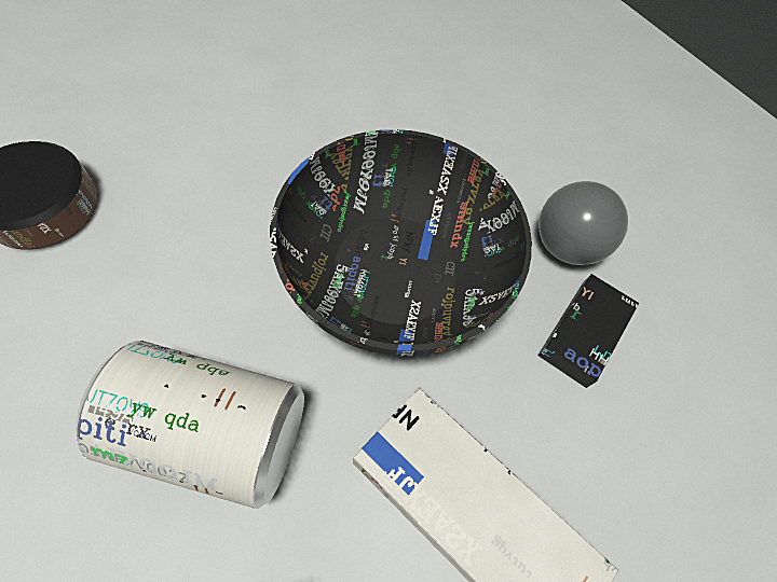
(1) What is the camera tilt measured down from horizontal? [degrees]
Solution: 63
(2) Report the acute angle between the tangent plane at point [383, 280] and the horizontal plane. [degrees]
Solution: 0
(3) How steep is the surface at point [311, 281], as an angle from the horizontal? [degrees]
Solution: 46
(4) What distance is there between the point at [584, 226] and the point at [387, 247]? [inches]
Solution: 6
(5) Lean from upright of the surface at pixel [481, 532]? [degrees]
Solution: 90
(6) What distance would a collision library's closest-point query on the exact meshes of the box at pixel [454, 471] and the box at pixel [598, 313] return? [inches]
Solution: 4
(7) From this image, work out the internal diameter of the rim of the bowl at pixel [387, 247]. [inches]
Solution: 7
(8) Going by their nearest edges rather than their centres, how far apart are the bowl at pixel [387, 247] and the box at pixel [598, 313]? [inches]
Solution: 2
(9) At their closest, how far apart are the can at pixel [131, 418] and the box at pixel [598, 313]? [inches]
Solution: 7
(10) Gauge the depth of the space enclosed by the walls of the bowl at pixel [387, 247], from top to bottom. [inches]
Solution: 2
